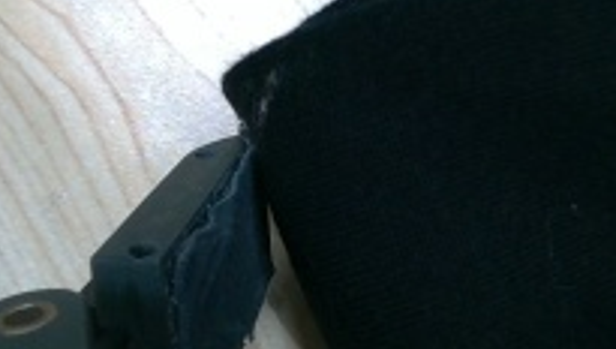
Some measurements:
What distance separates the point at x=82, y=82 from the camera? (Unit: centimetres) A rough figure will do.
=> Roughly 12 cm from the viewpoint.
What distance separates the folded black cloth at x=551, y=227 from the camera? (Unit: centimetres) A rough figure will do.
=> Roughly 8 cm from the viewpoint.
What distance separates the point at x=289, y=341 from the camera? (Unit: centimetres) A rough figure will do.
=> Roughly 11 cm from the viewpoint.
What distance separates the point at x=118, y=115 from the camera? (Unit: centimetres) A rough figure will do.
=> Roughly 12 cm from the viewpoint.
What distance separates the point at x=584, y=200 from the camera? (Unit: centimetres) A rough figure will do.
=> Roughly 8 cm from the viewpoint.
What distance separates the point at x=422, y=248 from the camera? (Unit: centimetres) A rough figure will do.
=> Roughly 8 cm from the viewpoint.
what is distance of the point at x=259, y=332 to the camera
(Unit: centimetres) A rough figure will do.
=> I'd estimate 11 cm.
